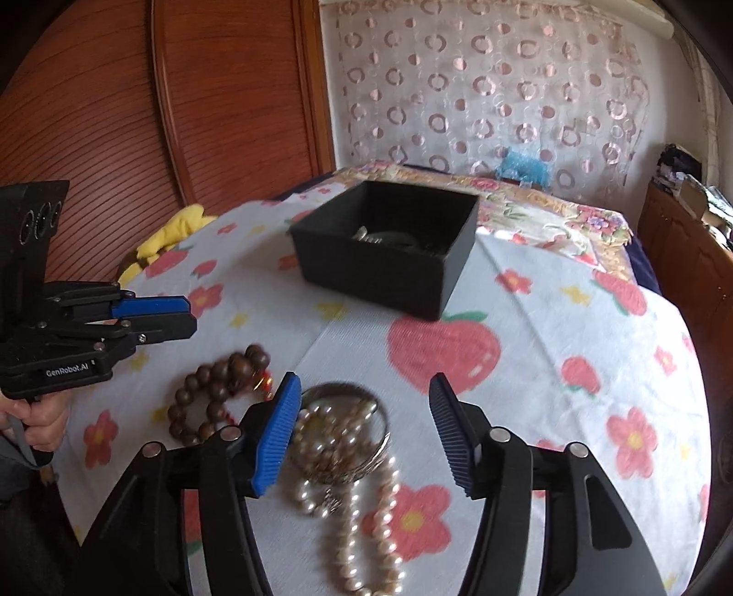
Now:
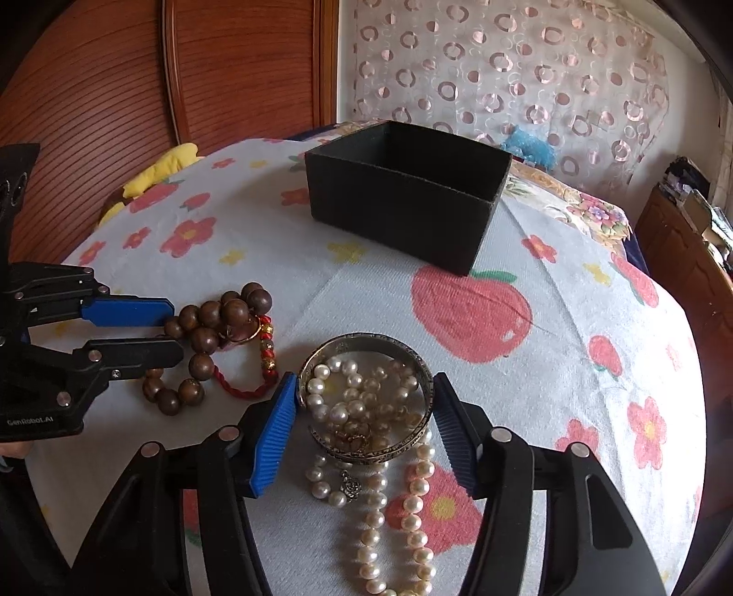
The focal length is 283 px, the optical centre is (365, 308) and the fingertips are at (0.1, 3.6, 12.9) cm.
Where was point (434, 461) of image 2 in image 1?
[399, 481]
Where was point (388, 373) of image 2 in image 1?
[356, 413]
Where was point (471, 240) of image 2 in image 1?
[434, 290]
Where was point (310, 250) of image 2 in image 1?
[302, 310]
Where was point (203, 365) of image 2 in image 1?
[217, 411]
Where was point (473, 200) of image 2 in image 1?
[431, 258]
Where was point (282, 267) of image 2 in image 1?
[279, 328]
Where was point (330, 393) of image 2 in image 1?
[310, 431]
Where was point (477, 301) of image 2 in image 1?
[446, 343]
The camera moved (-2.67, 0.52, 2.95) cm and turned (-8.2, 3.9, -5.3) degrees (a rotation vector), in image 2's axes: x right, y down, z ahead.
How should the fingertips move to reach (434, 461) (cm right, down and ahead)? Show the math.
Same point in image 1: (399, 481)
Lens distortion: significant, but it mostly cancels in the depth
Corrected for the turn = (399, 481) rotated by (8.2, -3.9, 5.3) degrees = (365, 430)
Parallax in x = 365 − 434 = -69 px
Pixels from centre = 365 − 365 = 0 px
Depth = (focal length × move right − pixels from centre × move ahead) ÷ parallax = (283 × (-2.67) − 0 × 2.95) ÷ (-69) = (-755.61 − 0) ÷ (-69) = -755.61 ÷ (-69) = 11.0 cm
Right of the camera ≈ 3.1 cm
Down from the camera ≈ 6.8 cm
From the fingertips = (right, down, depth) − fingertips = (3.1, 6.8, 11.0) − (0.1, 3.6, 12.9) = (3.0, 3.2, -1.9) cm
Would the fingertips close on that exact spot? no
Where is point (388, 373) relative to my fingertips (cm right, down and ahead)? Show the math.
Same point in image 1: (356, 413)
Lens distortion: small
Corrected for the turn = (356, 413) rotated by (8.2, -3.9, 5.3) degrees = (330, 367)
Parallax in x = 330 − 388 = -58 px
Pixels from centre = 330 − 365 = -35 px
Depth = (focal length × move right − pixels from centre × move ahead) ÷ parallax = (283 × (-2.67) − (-35) × 2.95) ÷ (-58) = (-755.61 − (-103.25)) ÷ (-58) = -652.36 ÷ (-58) = 11.2 cm
Right of the camera = (x − centre x) × depth ÷ focal length = (388 − 365) × 11.2 ÷ 283 = 0.9 cm
Down from the camera = (y − centre y) × depth ÷ focal length = (373 − 308) × 11.2 ÷ 283 = 2.6 cm
From the fingertips = (right, down, depth) − fingertips = (0.9, 2.6, 11.2) − (0.1, 3.6, 12.9) = (0.8, -1.0, -1.7) cm
Would the fingertips close on that exact spot? maybe
